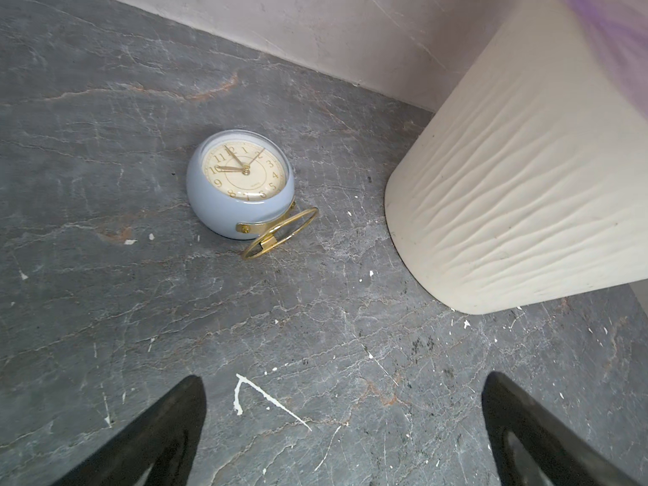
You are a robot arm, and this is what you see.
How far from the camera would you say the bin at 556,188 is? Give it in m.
I'd estimate 0.179m.
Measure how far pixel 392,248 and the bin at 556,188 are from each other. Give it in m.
Around 0.174m, point to point.
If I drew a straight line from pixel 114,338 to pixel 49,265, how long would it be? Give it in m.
It comes to 0.064m.
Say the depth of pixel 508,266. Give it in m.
Estimated at 0.237m.
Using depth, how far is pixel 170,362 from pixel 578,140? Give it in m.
It's about 0.298m.
